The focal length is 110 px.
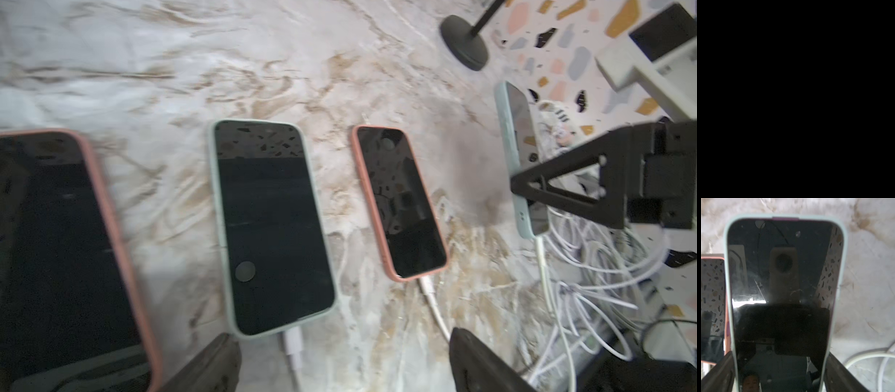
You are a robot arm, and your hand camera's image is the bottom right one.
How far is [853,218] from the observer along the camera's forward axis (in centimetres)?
14.8

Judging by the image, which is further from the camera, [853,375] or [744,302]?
[853,375]

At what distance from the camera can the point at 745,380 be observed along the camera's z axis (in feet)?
0.258

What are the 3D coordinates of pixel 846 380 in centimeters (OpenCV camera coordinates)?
(2.7, 4.6, 6.9)

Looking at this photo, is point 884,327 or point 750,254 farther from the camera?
point 884,327

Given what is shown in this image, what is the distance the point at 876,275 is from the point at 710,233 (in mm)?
240

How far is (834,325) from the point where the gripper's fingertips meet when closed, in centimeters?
8.2

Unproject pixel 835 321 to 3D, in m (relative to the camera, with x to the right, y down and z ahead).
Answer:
(0.046, 0.031, 0.148)

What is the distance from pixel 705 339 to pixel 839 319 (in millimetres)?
194

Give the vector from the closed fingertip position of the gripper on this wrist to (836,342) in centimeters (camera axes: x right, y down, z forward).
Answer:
(6.3, 0.6, 5.5)

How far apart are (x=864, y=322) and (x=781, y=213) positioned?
17.2 centimetres

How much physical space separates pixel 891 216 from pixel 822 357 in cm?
16.9

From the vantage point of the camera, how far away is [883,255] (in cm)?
14.8

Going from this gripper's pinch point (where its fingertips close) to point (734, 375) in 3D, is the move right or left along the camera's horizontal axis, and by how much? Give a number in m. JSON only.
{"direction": "left", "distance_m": 0.036}

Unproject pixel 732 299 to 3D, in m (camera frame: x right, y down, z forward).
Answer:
(-0.045, 0.003, 0.068)

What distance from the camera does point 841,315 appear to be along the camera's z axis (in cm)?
14.8

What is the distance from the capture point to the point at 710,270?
14.2 cm

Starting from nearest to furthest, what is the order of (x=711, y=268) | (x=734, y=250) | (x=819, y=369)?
(x=734, y=250), (x=819, y=369), (x=711, y=268)

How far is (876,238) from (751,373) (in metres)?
0.188

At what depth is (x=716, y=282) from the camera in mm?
143

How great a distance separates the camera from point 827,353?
0.278ft

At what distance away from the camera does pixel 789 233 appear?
0.208ft

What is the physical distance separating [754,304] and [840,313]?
0.113 meters

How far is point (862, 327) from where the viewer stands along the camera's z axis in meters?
0.149

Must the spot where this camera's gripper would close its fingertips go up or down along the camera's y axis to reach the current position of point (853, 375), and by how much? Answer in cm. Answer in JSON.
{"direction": "down", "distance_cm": 4.3}

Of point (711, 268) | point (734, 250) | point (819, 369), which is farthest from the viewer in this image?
point (711, 268)
